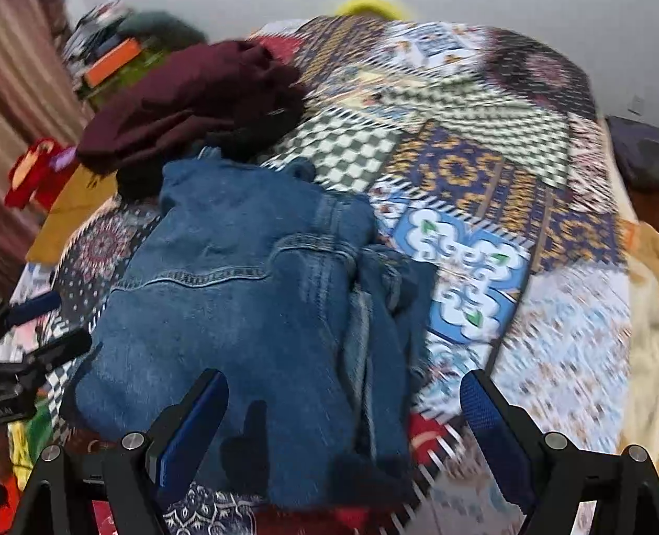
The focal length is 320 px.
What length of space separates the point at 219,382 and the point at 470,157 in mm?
329

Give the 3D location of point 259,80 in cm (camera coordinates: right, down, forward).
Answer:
(-7.7, -20.6, 30.7)

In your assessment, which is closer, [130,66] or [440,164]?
[440,164]

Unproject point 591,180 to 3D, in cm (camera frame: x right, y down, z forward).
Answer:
(33.4, -12.0, 30.5)

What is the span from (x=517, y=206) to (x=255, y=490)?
324mm

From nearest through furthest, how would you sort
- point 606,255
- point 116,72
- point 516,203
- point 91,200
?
1. point 606,255
2. point 516,203
3. point 91,200
4. point 116,72

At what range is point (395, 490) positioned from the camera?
0.383 ft

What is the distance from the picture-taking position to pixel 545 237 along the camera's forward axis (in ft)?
0.865

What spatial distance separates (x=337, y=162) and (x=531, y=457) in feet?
1.015

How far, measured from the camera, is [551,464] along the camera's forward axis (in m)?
0.053

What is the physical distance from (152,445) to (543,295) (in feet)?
0.834

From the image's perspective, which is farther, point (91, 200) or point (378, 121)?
point (91, 200)

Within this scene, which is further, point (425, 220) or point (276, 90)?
point (276, 90)

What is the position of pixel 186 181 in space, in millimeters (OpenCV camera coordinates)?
(-116, -71, 238)

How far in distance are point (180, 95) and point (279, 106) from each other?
12.0 cm

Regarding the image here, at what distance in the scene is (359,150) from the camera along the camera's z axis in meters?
0.326

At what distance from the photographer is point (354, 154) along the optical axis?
0.325m

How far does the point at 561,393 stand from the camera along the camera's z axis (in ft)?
0.446

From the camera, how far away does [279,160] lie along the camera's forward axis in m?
0.346

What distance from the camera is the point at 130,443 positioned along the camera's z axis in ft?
0.210

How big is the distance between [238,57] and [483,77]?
38.5 cm

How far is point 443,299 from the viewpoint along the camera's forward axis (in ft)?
0.775

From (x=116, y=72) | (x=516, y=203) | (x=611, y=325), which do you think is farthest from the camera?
(x=116, y=72)
